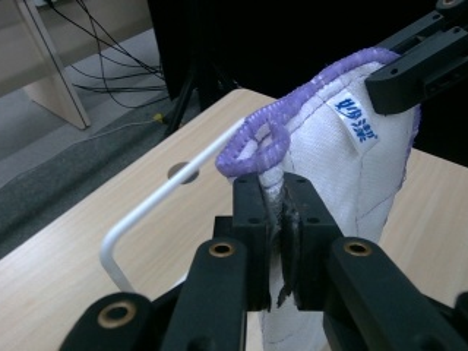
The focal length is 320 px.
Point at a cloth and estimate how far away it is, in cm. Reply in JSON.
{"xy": [318, 135], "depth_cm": 12.6}
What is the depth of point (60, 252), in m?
0.399
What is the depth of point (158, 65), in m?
2.010
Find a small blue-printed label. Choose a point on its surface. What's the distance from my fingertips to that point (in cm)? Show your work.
Where the fingertips would meet: pixel (271, 196), depth ≈ 11.4 cm
Small blue-printed label: pixel (344, 104), depth ≈ 13.5 cm
Ahead = object depth - fingertip depth = 13.5 - 11.4 = 2.1 cm
Right of the fingertips ≈ 3.3 cm
Down from the fingertips ≈ -3.8 cm
Total distance = sqrt(ahead^2 + right^2 + down^2) = sqrt(2.1^2 + 3.3^2 + (-3.8)^2) = 5.5 cm
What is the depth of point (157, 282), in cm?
36.5
